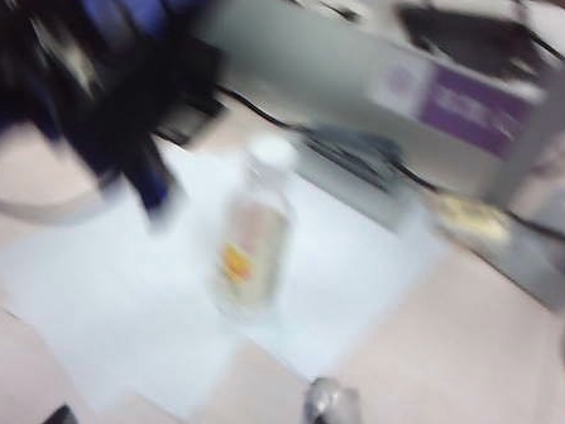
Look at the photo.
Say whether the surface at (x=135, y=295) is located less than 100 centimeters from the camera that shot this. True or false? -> True.
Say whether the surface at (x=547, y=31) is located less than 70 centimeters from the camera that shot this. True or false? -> False.
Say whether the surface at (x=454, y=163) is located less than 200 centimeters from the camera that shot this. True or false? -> True.
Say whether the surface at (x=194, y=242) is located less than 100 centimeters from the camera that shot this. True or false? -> True.
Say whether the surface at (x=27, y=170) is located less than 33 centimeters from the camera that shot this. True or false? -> False.
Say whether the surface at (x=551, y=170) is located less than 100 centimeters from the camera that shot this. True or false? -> True.
